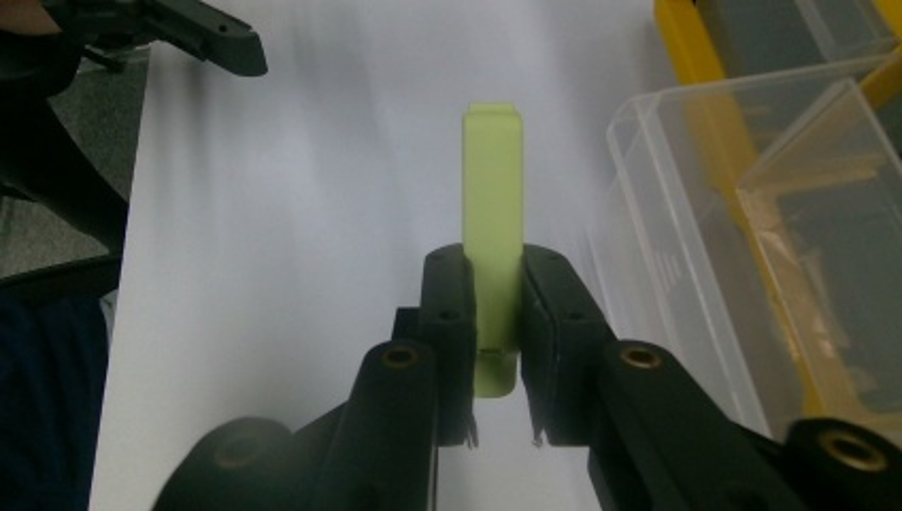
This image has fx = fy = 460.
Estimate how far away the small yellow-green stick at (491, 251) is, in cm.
8.7
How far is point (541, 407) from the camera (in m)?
0.081
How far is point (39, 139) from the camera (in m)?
0.358
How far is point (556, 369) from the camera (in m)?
0.075
